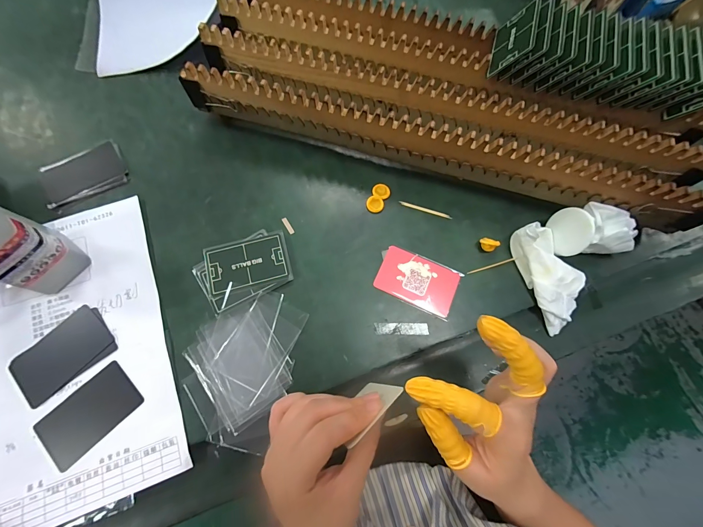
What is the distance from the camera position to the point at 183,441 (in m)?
0.28

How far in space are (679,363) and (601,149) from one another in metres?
1.20

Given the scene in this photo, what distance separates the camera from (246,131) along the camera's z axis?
1.276 ft

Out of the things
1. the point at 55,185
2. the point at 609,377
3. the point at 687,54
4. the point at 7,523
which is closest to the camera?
the point at 7,523

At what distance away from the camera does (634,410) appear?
1.01 m

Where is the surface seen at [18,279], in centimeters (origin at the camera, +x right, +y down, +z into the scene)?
(-30.6, 1.4, 27.6)

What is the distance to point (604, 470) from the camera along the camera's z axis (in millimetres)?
954

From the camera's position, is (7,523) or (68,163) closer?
(7,523)

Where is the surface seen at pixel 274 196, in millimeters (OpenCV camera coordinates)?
(-92, -80, 360)

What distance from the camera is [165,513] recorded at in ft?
0.90

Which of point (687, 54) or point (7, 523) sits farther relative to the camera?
point (687, 54)

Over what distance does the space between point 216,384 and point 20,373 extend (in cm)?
19.3

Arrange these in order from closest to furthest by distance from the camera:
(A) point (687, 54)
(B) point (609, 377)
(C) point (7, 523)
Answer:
(C) point (7, 523) < (A) point (687, 54) < (B) point (609, 377)

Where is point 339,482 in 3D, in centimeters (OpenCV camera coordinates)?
(-0.8, 14.4, 19.8)

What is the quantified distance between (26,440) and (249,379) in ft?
0.66

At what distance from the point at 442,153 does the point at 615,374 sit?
1178 mm

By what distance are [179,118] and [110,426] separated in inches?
14.18

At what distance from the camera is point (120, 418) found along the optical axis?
0.29 m

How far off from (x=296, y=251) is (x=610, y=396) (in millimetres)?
1246

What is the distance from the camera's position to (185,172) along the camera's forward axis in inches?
14.28

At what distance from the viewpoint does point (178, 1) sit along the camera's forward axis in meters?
0.46

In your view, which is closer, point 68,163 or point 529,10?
point 529,10

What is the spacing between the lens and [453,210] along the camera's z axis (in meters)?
0.36
